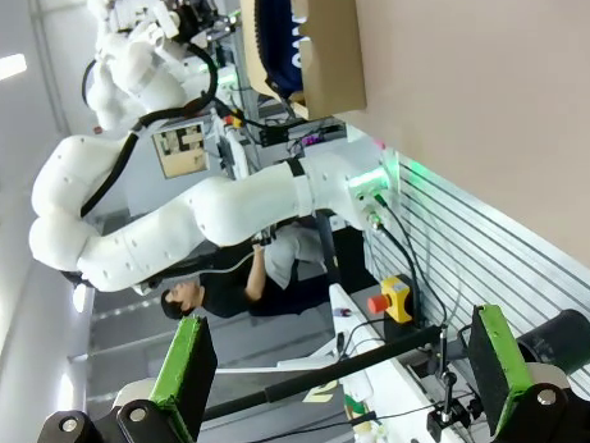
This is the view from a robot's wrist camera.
What distance is the spot at (9, 131) from the camera at? [cm] Write numbers in words.
three hundred thirty-four centimetres

What distance is the spot at (64, 398) from the camera at? [cm] Write numbers in words.
three hundred nine centimetres

What distance is the spot at (222, 215) from the camera at? [cm] Write numbers in words.
eighty-four centimetres

What distance is the spot at (570, 227) from the camera at? [cm] Write numbers in words.
thirty-two centimetres

What distance is the spot at (470, 282) from the camera at? [cm] Write numbers in words.
seventy-five centimetres

